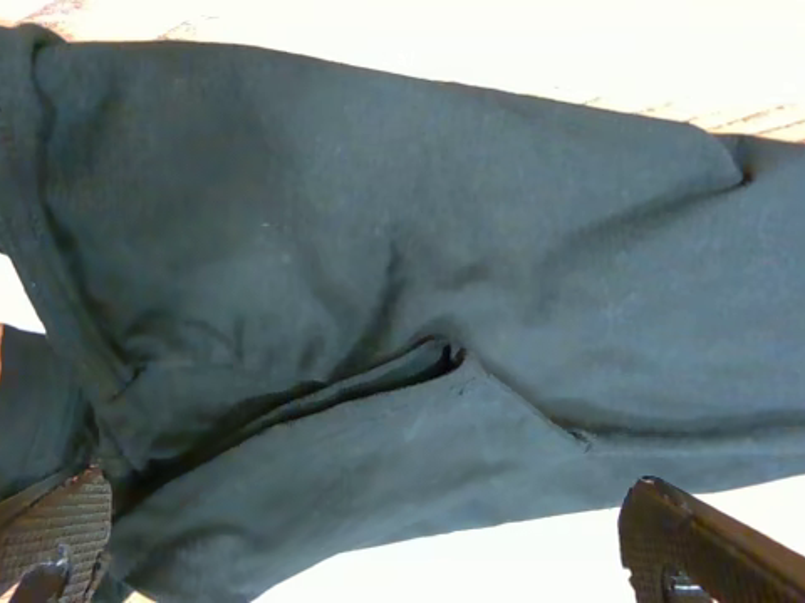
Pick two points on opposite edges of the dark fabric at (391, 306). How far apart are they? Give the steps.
Real span ≈ 19.8 cm
Endpoints: (363, 547), (419, 81)
Apparent span = sqrt((419 - 363)^2 + (547 - 81)^2) = 469 px
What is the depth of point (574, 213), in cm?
21.3
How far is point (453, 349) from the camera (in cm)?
21.5
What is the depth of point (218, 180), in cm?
18.4
